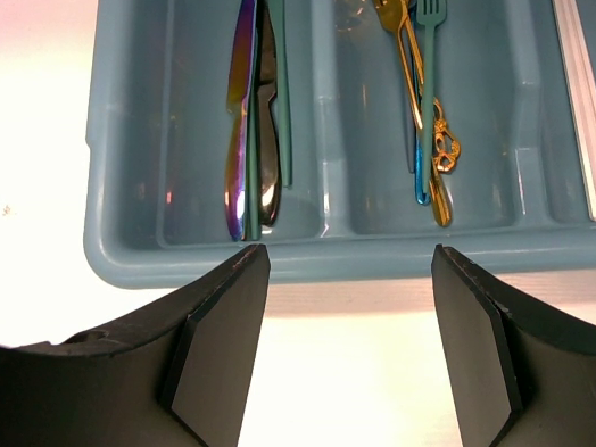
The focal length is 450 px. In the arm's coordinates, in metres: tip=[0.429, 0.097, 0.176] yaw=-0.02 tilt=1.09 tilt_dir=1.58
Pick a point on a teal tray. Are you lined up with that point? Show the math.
Teal tray: at (125, 149)
Spot straight below the gripper: (360, 271)
Offset right in the image ≈ -0.135 m
Offset up in the image ≈ 0.071 m
Image right, in the arm's axes = (cos(yaw), sin(yaw)) = (cos(-0.02), sin(-0.02)) = (1.000, -0.020)
Image up, in the arm's axes = (-sin(yaw), cos(yaw)) = (0.020, 1.000)
Move = offset right * image right + offset up * image up = -0.135 * (1.000, -0.020) + 0.071 * (0.020, 1.000) = (-0.134, 0.074) m
Goal = tip + move = (0.429, 0.097) + (-0.134, 0.074) = (0.295, 0.171) m
Length of the move = sqrt((-0.134)^2 + 0.074^2) = 0.153 m
Lined up (within 0.02 m)? 0.153 >= 0.02, so no
